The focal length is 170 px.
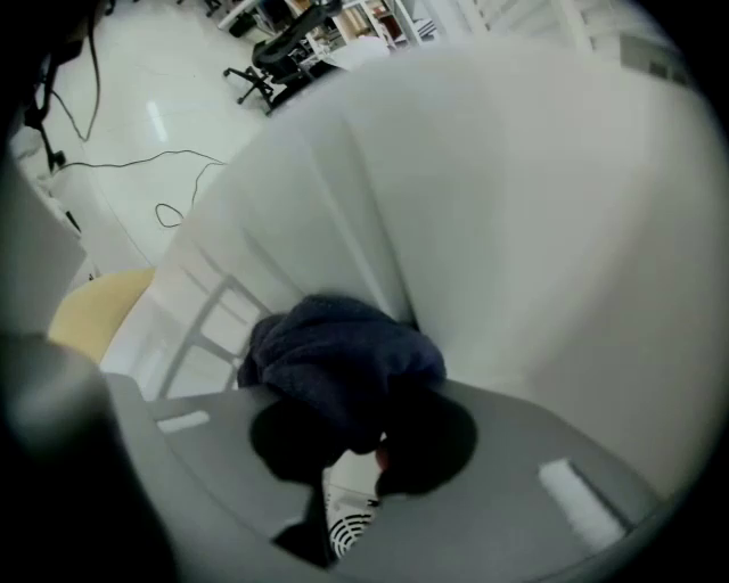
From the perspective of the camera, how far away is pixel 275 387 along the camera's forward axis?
7.0 centimetres

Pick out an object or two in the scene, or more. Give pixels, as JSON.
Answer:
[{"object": "wire shelf", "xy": [205, 331]}, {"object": "bunched cloth", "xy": [341, 358]}, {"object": "white inner wall", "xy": [523, 227]}]

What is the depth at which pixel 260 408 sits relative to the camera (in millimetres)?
51
